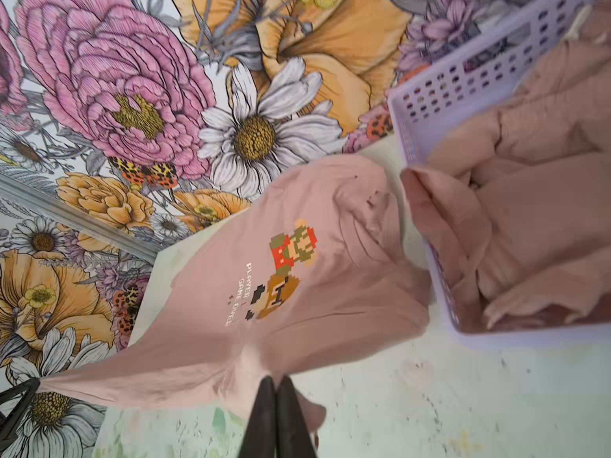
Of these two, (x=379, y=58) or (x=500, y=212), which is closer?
(x=500, y=212)

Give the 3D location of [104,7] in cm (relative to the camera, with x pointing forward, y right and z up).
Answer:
(35.2, -28.1, 28.9)

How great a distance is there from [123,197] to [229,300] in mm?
443

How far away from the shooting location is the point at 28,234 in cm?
64.4

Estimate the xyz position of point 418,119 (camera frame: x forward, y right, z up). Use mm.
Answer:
(435, 169, 154)

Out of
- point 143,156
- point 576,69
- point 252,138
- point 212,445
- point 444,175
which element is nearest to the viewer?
point 444,175

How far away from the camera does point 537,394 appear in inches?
9.94

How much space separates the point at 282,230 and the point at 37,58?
490 mm

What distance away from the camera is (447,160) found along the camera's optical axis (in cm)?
31.6

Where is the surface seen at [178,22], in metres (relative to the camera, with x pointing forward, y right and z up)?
(0.368, -0.182, 0.273)

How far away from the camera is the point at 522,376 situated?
0.26 m

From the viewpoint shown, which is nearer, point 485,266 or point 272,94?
point 485,266

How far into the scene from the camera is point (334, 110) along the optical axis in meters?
0.48

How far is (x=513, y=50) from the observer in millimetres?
369

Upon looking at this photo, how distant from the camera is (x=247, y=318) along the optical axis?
0.46 meters

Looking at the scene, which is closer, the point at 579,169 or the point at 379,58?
the point at 579,169

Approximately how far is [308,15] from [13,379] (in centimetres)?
94.9

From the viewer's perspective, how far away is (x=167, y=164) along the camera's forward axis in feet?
1.91

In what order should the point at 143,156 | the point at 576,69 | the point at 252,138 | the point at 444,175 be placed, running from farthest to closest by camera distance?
1. the point at 143,156
2. the point at 252,138
3. the point at 576,69
4. the point at 444,175

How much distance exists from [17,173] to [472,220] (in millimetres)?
975

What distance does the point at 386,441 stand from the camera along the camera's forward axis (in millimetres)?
293

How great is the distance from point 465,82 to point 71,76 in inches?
24.46

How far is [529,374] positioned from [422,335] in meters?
0.09
